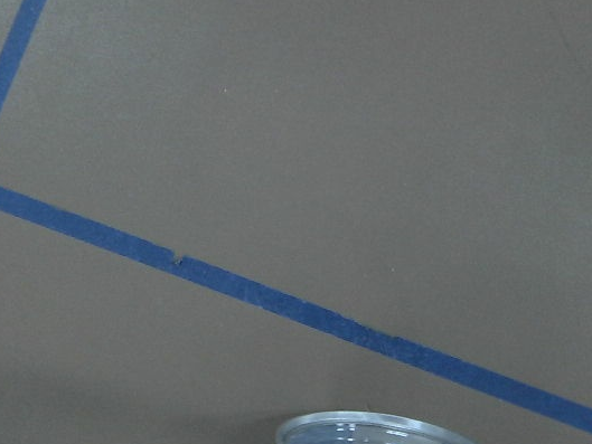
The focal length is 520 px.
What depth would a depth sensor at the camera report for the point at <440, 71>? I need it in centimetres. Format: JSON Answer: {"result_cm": 23.9}
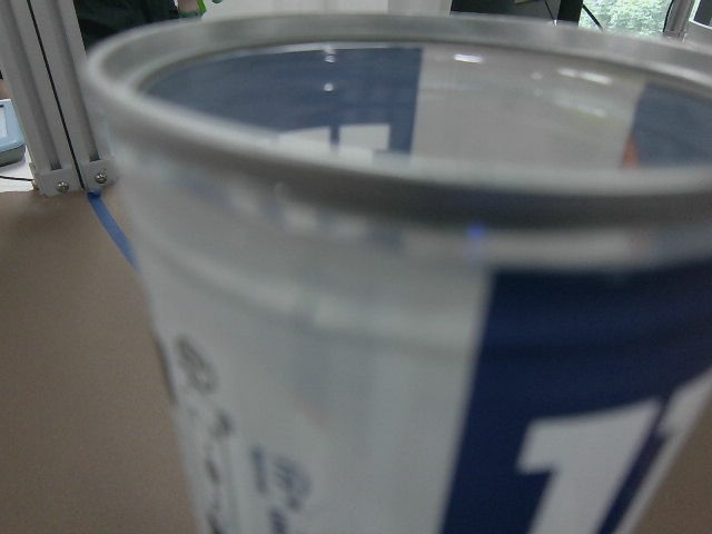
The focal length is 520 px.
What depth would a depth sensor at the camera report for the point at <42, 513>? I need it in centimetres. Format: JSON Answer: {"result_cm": 23.0}
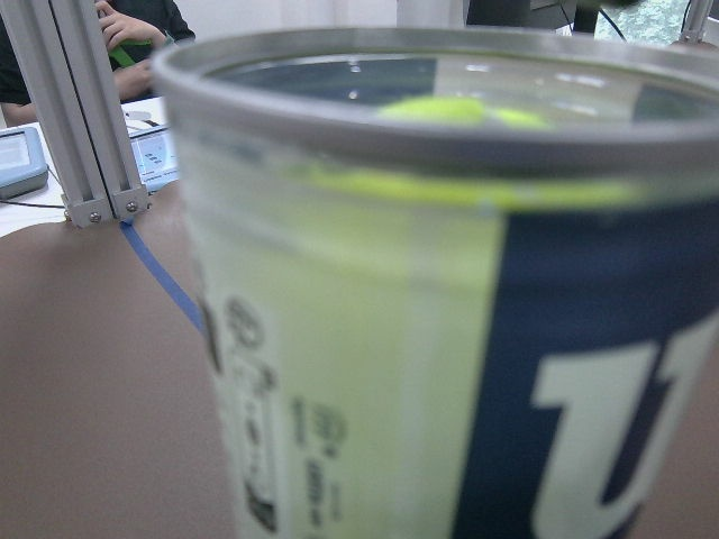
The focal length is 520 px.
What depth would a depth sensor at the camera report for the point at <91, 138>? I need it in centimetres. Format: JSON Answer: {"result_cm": 43.6}
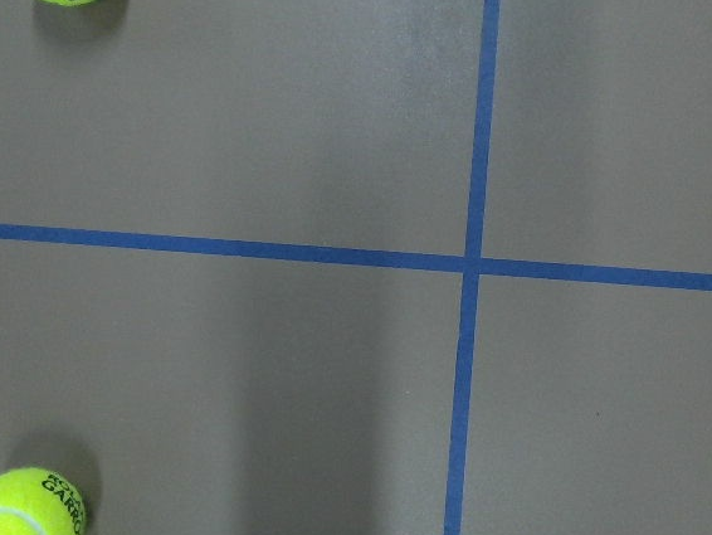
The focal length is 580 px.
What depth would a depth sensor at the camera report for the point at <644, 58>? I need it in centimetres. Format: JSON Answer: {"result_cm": 35.5}
